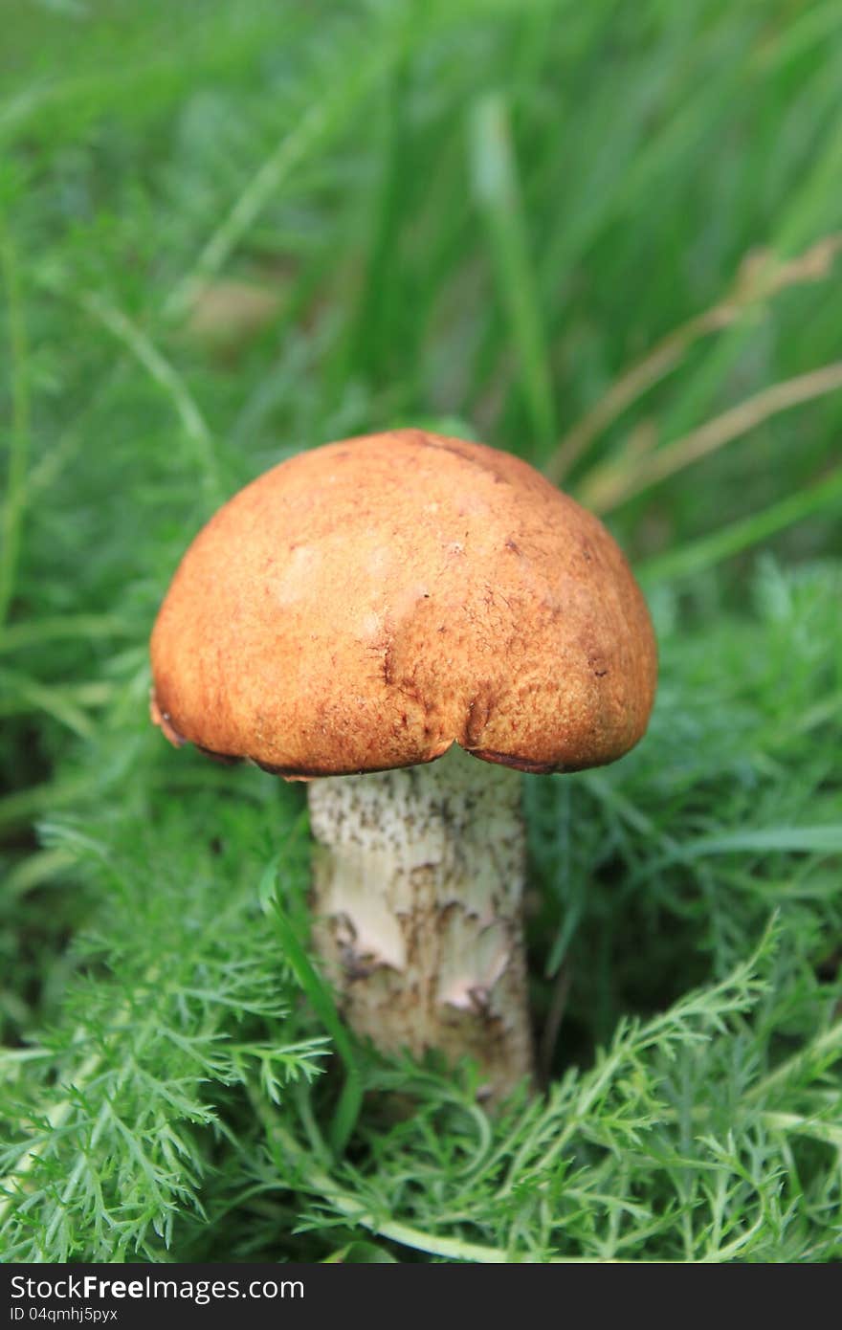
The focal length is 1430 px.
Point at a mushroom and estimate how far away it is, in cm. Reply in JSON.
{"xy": [408, 706], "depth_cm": 18.8}
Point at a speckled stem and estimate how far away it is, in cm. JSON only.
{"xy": [426, 911], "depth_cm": 22.2}
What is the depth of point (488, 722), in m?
0.190
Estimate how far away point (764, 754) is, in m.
0.278
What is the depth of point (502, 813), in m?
0.222
